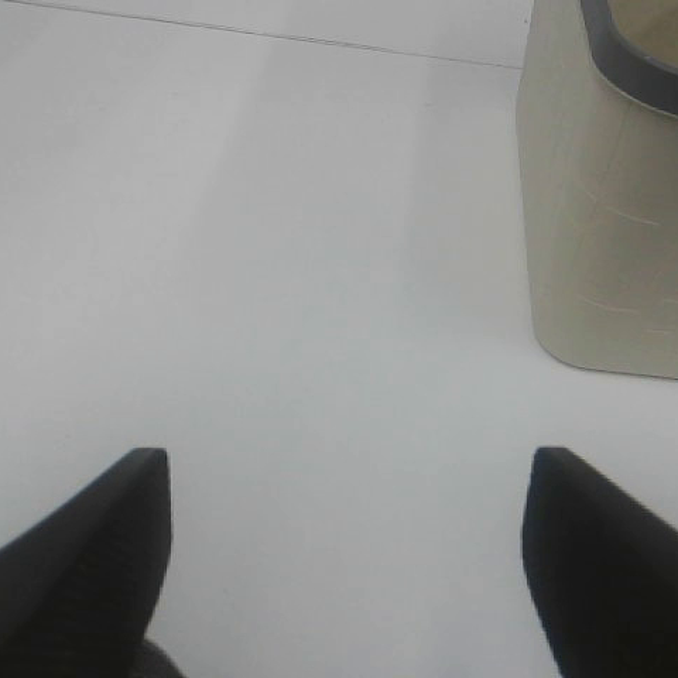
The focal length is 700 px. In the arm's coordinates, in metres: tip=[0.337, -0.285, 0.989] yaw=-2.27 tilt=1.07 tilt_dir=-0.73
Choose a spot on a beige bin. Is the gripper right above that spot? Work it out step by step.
Beige bin: pixel (660, 212)
Going straight down, the gripper lands: below the picture
Error right in the picture ≈ 0.160 m
Error up in the picture ≈ 0.201 m
Picture right, in the arm's axes = (cos(yaw), sin(yaw)) = (cos(-2.27), sin(-2.27)) = (-0.644, -0.765)
Picture up, in the arm's axes = (-sin(yaw), cos(yaw)) = (0.765, -0.644)
Move = error right × picture right + error up × picture up = 0.160 × (-0.644, -0.765) + 0.201 × (0.765, -0.644) = (0.051, -0.252) m
Target = tip + move = (0.337, -0.285) + (0.051, -0.252) = (0.388, -0.537) m
Distance to move = √(0.051² + (-0.252)²) = 0.257 m
Lined up (within 0.02 m)? 0.257 ≥ 0.02, so no
